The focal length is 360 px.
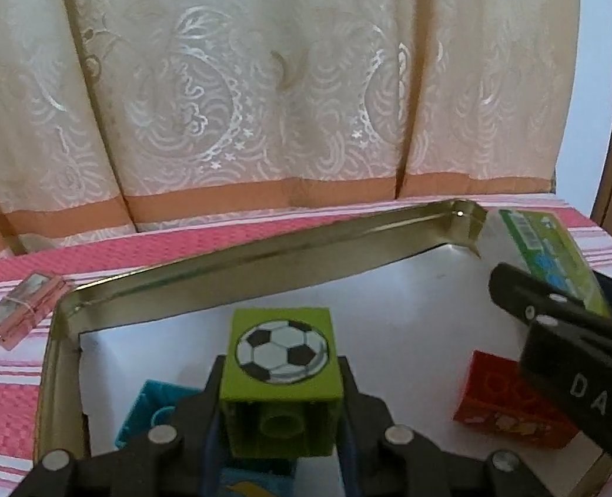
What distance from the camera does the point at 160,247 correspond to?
0.958 feet

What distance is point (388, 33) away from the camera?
0.262 metres

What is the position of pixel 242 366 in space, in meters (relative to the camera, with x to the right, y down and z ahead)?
(-0.017, 0.032, 0.092)

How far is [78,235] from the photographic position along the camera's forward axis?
301 mm

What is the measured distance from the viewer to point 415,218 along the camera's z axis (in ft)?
0.830

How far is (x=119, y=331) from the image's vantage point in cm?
18.9

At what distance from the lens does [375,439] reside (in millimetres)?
76

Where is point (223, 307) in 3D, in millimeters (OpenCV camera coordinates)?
(-51, 36, 214)

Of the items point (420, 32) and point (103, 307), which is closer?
point (103, 307)

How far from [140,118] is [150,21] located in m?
0.085

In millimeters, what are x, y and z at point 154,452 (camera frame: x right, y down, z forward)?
(-33, 44, 64)

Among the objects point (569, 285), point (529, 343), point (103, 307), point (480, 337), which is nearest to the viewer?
point (529, 343)

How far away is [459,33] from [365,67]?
98 mm

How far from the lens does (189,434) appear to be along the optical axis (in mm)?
75

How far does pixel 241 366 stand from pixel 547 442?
0.489 feet

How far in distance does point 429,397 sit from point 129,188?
0.979 ft

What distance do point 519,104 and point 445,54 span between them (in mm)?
131

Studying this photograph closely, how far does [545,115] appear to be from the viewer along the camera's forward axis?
1.131 feet

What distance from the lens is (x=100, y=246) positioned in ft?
0.966

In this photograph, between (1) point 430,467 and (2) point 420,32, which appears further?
(2) point 420,32

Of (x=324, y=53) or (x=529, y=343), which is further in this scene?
(x=324, y=53)

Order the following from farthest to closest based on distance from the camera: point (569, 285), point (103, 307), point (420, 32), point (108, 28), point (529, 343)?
1. point (420, 32)
2. point (108, 28)
3. point (103, 307)
4. point (569, 285)
5. point (529, 343)

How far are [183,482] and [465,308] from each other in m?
0.204
